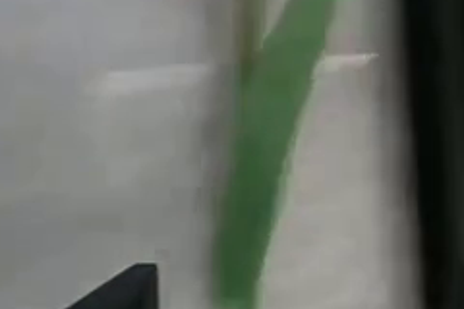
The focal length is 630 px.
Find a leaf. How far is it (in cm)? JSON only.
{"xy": [277, 82], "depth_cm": 17.6}
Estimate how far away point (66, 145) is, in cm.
16.0
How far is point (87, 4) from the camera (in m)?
0.159
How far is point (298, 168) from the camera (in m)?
0.181
